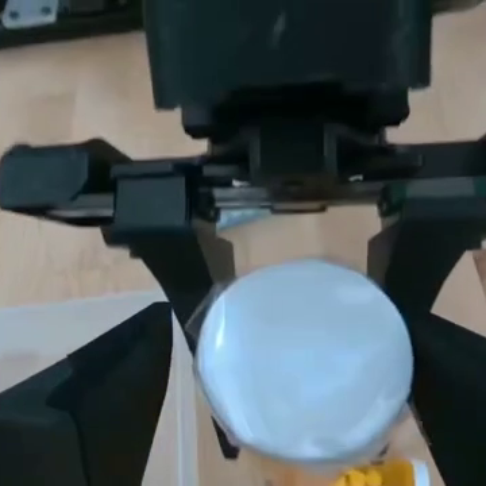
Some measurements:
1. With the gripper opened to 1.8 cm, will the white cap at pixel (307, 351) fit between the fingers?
nope
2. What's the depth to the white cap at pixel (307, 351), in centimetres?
8.6
